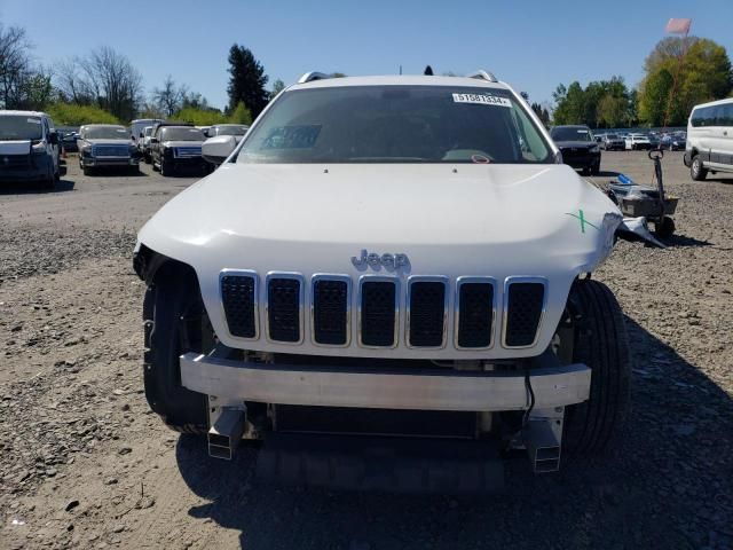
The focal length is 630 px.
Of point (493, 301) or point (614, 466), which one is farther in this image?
point (614, 466)

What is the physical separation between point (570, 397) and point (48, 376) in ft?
10.7

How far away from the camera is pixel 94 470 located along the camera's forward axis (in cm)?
293

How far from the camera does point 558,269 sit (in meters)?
2.17

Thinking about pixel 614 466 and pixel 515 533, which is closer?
pixel 515 533

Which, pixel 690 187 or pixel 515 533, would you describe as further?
pixel 690 187

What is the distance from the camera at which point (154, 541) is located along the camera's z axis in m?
2.44

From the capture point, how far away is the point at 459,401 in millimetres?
2166

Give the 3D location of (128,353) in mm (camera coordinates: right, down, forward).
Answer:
(-1657, 547, 4379)

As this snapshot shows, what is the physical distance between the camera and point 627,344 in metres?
2.48

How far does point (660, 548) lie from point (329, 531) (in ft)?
4.15

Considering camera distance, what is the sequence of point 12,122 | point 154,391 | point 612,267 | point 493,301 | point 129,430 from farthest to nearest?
point 12,122
point 612,267
point 129,430
point 154,391
point 493,301

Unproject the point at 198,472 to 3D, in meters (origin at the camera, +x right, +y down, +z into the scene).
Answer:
(-0.78, 0.92, 2.93)

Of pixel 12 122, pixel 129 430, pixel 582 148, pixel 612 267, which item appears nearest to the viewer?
pixel 129 430

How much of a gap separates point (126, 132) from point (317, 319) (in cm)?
2334

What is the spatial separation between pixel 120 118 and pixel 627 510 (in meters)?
74.8

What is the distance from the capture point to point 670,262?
7.24 metres

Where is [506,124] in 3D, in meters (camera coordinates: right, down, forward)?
(0.83, -0.89, 3.73)

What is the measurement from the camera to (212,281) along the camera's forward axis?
7.29 ft

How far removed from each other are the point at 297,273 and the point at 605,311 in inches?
49.5

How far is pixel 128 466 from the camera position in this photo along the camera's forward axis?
9.74 feet

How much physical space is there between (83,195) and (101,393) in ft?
43.6

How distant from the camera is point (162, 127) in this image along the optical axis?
2270 cm
